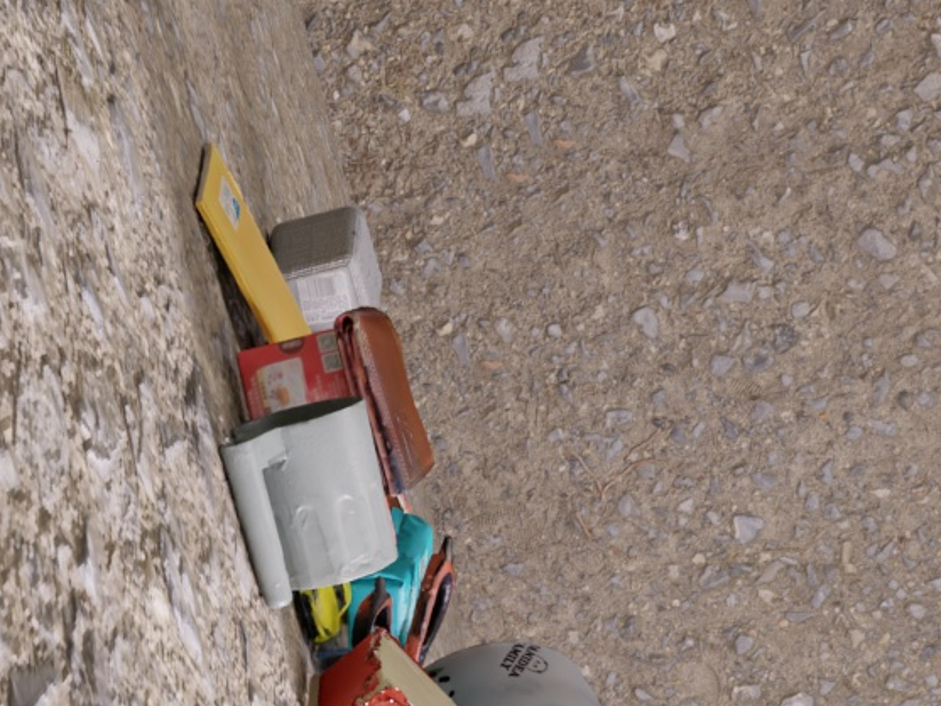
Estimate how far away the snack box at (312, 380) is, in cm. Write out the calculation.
Opposite edges: (389, 318), (389, 508)
Physical size ≈ 12.8 cm
Size in the image = 508 - 318 = 190 px
Focal length ≈ 1550 px
Depth = focal length * physical size / size in the image = 1550 * 12.8 / 190 = 104.4 cm
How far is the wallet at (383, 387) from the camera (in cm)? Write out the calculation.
Opposite edges: (355, 309), (419, 482)
Physical size ≈ 12.2 cm
Size in the image = sqrt((419 - 355)^2 + (482 - 309)^2) = 184 px
Depth = focal length * physical size / size in the image = 1550 * 12.2 / 184 = 102.8 cm
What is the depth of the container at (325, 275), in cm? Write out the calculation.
Opposite edges: (292, 219), (329, 329)
Physical size ≈ 10.4 cm
Size in the image = sqrt((329 - 292)^2 + (329 - 219)^2) = 116 px
Depth = focal length * physical size / size in the image = 1550 * 10.4 / 116 = 139.0 cm
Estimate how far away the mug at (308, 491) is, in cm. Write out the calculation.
Opposite edges: (288, 408), (338, 583)
Physical size ≈ 11.1 cm
Size in the image = sqrt((338 - 288)^2 + (583 - 408)^2) = 182 px
Depth = focal length * physical size / size in the image = 1550 * 11.1 / 182 = 94.5 cm
